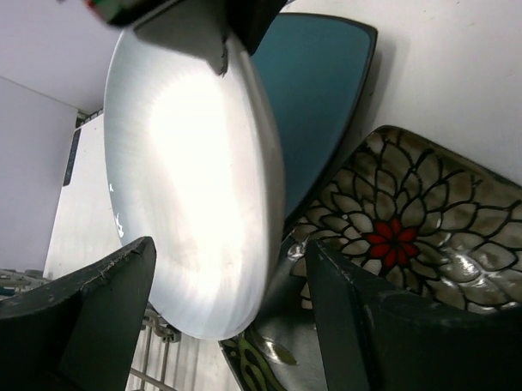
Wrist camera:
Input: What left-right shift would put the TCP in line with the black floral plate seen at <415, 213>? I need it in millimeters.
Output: From here, 103 millimetres right.
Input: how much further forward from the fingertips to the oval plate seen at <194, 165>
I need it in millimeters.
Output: Still 66 millimetres.
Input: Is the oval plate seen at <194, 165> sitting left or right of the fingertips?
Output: Left, that's it.
